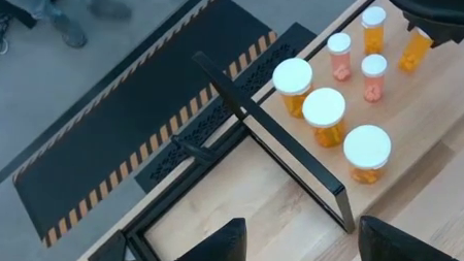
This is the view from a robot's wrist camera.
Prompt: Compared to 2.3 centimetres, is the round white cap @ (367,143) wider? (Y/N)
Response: Y

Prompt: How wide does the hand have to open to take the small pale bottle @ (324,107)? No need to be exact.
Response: 4 centimetres

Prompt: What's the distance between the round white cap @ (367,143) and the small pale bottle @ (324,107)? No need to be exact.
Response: 6 centimetres

